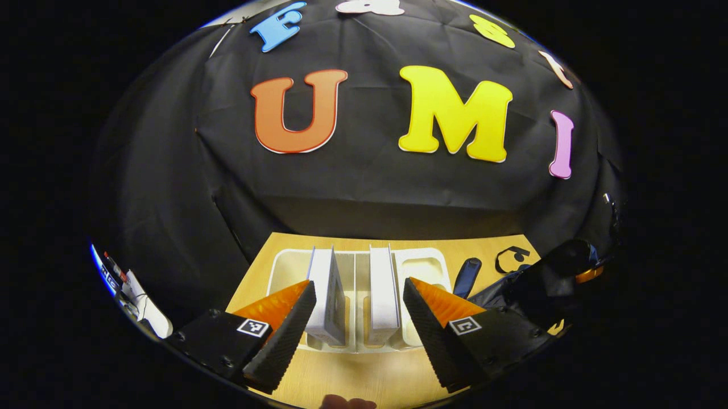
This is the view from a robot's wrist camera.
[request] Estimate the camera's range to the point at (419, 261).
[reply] 11.9 in
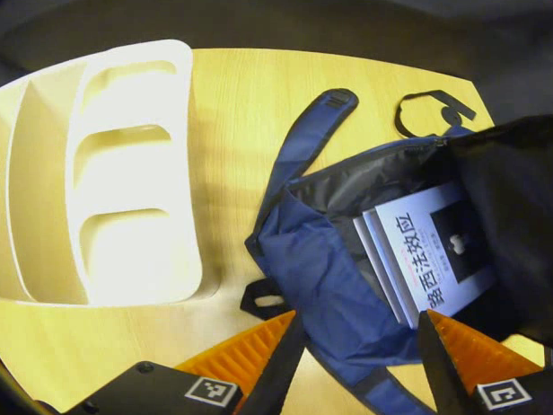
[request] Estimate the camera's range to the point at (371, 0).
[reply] 11.7 in
